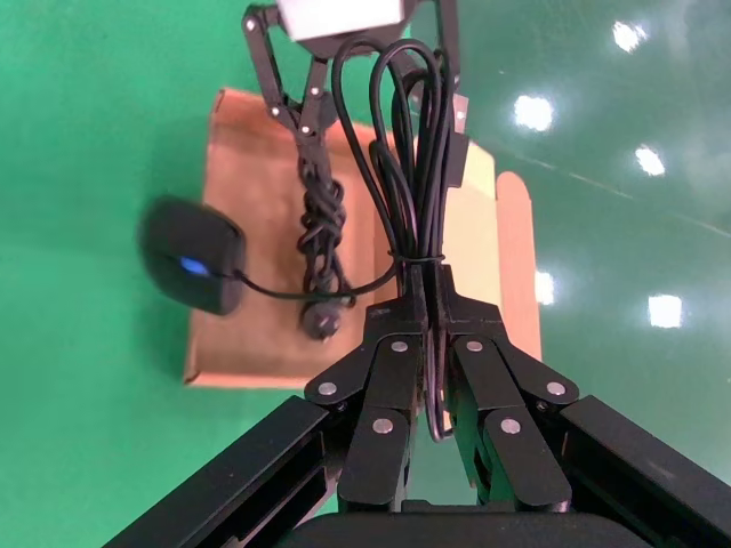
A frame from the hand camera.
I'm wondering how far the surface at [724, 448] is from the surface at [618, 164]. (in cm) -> roughly 47.3 centimeters
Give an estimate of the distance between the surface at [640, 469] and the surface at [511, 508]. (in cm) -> roughly 2.3 centimeters
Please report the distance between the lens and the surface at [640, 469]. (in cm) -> roughly 7.7 centimeters
